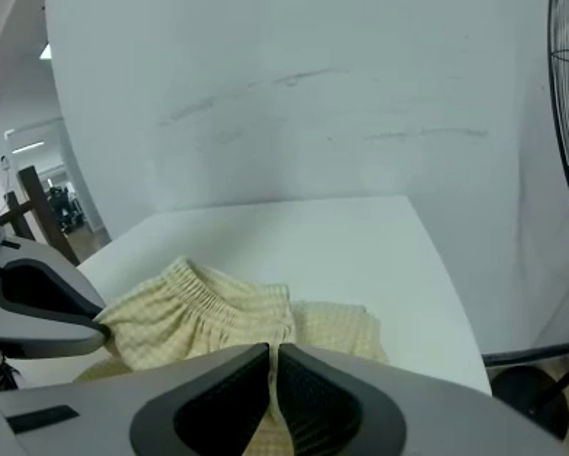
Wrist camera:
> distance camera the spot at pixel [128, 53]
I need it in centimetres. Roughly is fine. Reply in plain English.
The distance between the lens and the spot at pixel [128, 53] is 48 centimetres.
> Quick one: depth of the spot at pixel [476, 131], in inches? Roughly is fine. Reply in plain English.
The z-distance from the camera to the spot at pixel [476, 131] is 14 inches.
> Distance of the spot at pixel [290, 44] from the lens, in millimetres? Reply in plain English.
Measured from the camera, the spot at pixel [290, 44] is 398 millimetres away.
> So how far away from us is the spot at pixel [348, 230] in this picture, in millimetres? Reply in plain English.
Along the camera's viewing axis, the spot at pixel [348, 230] is 341 millimetres out.
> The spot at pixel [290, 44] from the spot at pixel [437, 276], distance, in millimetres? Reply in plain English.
The vector from the spot at pixel [290, 44] to the spot at pixel [437, 276] has a length of 513 millimetres.
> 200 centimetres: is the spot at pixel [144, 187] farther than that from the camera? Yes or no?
No.
